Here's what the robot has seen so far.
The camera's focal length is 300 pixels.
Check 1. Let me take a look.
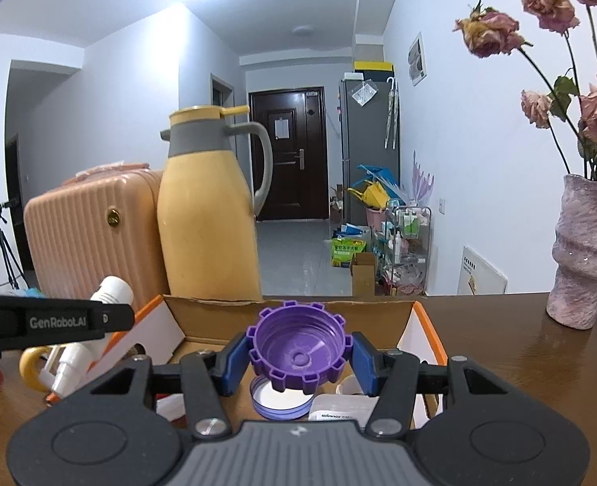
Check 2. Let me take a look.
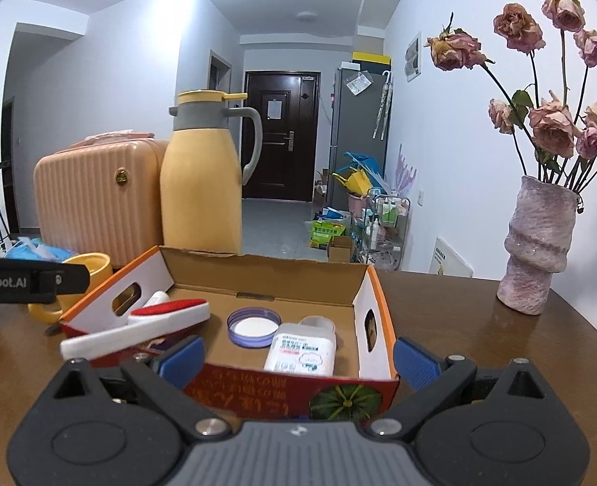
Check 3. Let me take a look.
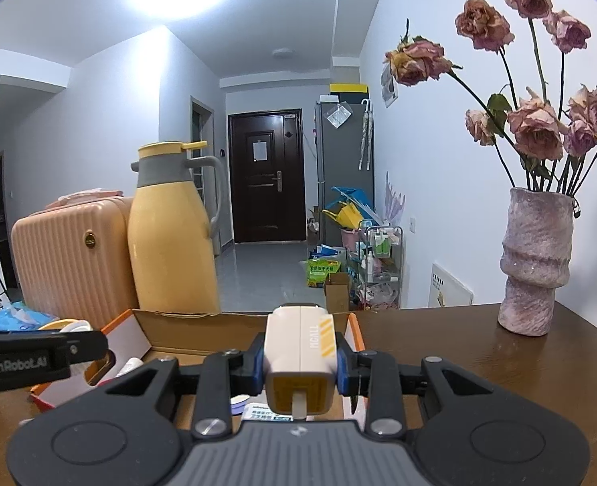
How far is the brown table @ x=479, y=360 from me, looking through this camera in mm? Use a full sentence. The brown table @ x=479, y=360 has a depth from the camera of 340 mm.
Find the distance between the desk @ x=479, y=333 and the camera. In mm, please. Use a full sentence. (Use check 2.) Looking through the camera, the desk @ x=479, y=333 is about 371 mm away.
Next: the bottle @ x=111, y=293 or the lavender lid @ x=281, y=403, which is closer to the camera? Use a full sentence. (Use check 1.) Comparing the bottle @ x=111, y=293 with the lavender lid @ x=281, y=403, the nearer to the camera is the bottle.
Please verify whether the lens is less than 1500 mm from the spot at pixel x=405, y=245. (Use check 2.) no
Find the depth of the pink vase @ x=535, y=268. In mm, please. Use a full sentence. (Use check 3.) From where the picture was taken, the pink vase @ x=535, y=268 is about 346 mm away.
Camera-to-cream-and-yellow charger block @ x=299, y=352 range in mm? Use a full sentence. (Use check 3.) Along the camera's viewing axis, the cream-and-yellow charger block @ x=299, y=352 is 111 mm out.
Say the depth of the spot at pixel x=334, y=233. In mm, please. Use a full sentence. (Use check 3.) The spot at pixel x=334, y=233 has a depth from the camera of 2939 mm.
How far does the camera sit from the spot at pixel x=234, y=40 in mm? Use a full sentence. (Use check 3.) Along the camera's viewing axis, the spot at pixel x=234, y=40 is 2818 mm out.
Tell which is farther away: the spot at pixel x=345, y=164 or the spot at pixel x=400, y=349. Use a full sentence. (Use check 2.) Comparing how far the spot at pixel x=345, y=164 and the spot at pixel x=400, y=349 are from the camera, the farther is the spot at pixel x=345, y=164.
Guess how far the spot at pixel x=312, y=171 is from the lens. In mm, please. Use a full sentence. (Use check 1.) The spot at pixel x=312, y=171 appears at a camera distance of 4338 mm.
